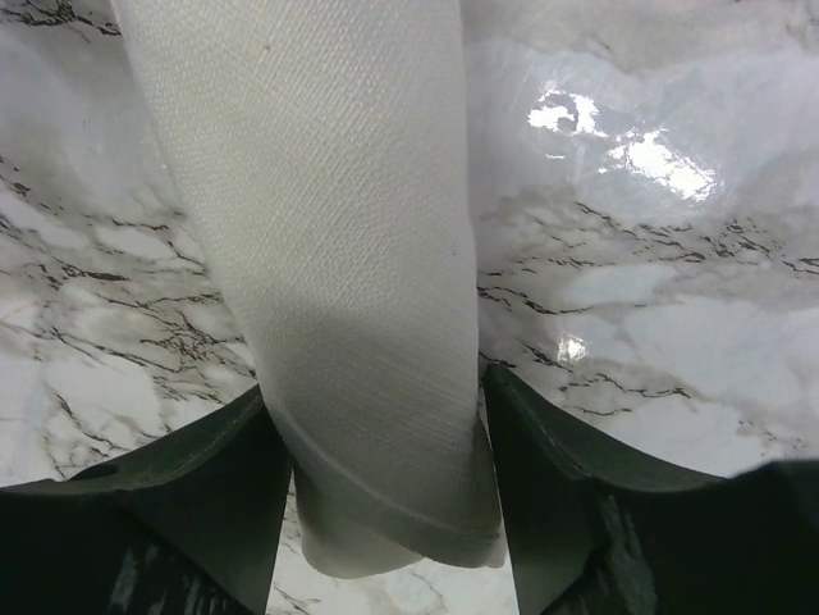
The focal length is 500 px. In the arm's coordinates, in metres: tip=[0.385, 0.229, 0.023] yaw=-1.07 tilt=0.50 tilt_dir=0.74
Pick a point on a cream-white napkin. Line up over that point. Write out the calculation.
Cream-white napkin: at (311, 115)
Going straight down, the gripper lands at: (392, 376)
Gap right in the image ≈ -0.006 m
Gap up in the image ≈ 0.073 m
Image right, in the arm's axes = (cos(yaw), sin(yaw)) = (cos(-1.07), sin(-1.07)) = (0.480, -0.877)
Image up, in the arm's axes = (-sin(yaw), cos(yaw)) = (0.877, 0.480)
Move = gap right × image right + gap up × image up = -0.006 × (0.480, -0.877) + 0.073 × (0.877, 0.480) = (0.061, 0.040) m
Target = tip + move = (0.385, 0.229) + (0.061, 0.040) = (0.446, 0.269) m
Distance to move = √(0.061² + 0.040²) = 0.073 m
Lined up already (within 0.02 m)? 0.073 ≥ 0.02, so no
